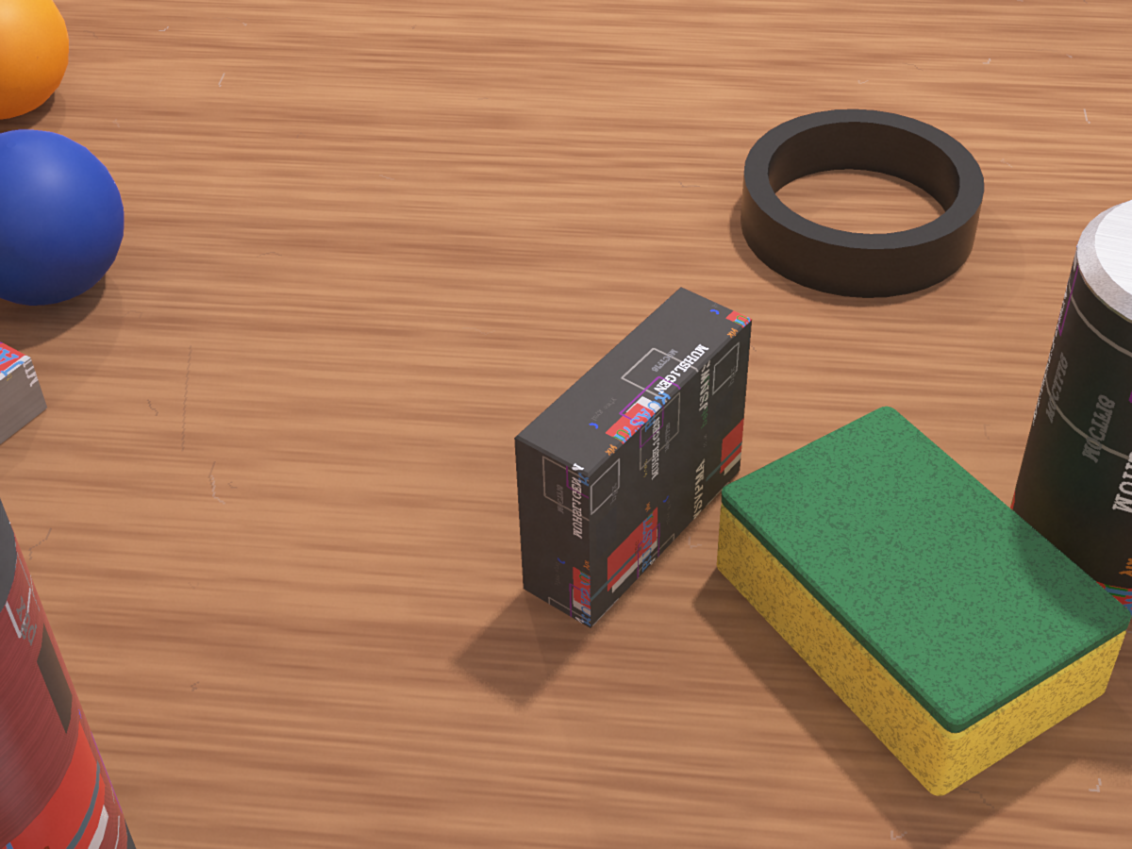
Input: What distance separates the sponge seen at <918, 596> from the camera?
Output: 0.469 meters.
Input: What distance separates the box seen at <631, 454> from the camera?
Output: 0.479 meters.
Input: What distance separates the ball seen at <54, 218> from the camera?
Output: 0.588 meters.
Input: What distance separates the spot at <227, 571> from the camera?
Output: 0.531 meters.
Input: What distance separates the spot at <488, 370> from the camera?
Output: 0.599 meters.
